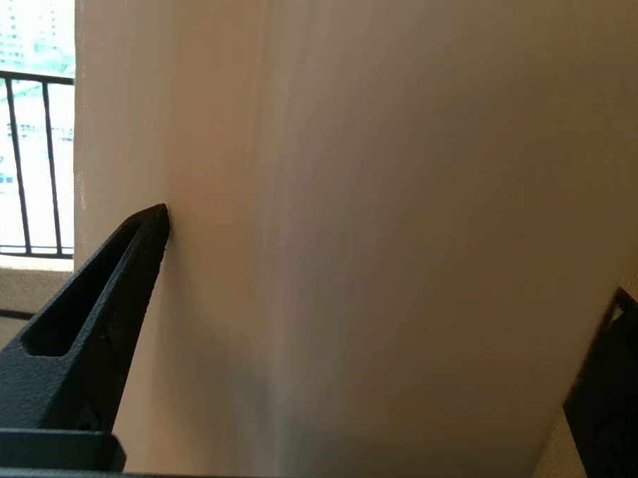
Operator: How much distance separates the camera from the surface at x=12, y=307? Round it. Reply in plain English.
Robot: The camera sees the surface at x=12, y=307 at a depth of 105 cm.
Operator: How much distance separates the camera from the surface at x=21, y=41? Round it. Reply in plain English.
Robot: The camera sees the surface at x=21, y=41 at a depth of 160 cm.
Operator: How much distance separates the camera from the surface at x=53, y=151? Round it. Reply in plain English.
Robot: The camera sees the surface at x=53, y=151 at a depth of 177 cm.
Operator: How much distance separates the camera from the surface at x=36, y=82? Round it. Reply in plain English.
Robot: The camera sees the surface at x=36, y=82 at a depth of 166 cm.
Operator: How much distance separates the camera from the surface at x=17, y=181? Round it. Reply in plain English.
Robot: The camera sees the surface at x=17, y=181 at a depth of 178 cm.
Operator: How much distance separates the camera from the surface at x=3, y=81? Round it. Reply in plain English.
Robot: The camera sees the surface at x=3, y=81 at a depth of 163 cm.
